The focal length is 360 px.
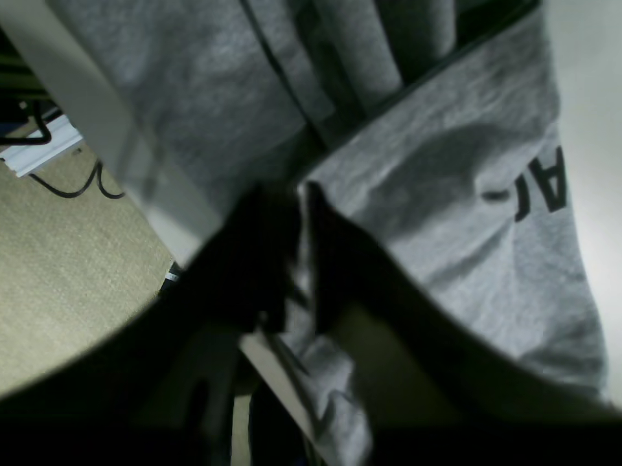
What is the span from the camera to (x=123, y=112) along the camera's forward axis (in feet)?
0.47

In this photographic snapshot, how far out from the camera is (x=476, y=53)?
0.442 feet

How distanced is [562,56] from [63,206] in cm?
103.5

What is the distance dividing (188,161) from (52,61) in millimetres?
62

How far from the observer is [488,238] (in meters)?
0.17

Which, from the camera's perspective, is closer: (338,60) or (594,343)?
(338,60)

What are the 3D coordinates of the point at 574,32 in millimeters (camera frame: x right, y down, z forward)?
(124, -95, 172)

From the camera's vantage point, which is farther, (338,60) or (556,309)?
(556,309)

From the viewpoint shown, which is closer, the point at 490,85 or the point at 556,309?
the point at 490,85

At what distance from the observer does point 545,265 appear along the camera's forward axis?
0.22 metres

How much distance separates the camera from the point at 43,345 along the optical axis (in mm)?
1001

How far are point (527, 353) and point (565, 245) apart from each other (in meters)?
0.07

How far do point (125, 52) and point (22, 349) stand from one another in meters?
1.22

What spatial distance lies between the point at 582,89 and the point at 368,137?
0.13 m

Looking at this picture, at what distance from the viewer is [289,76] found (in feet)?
0.50

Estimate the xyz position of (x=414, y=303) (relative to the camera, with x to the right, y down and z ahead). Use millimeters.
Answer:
(20, 14, 69)

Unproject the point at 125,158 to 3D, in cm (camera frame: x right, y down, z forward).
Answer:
(-8.1, -3.2, 15.1)

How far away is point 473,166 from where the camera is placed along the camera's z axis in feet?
0.47

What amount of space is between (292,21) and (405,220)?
9.4 centimetres

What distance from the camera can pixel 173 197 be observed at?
0.16 meters

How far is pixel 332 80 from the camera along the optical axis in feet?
0.51
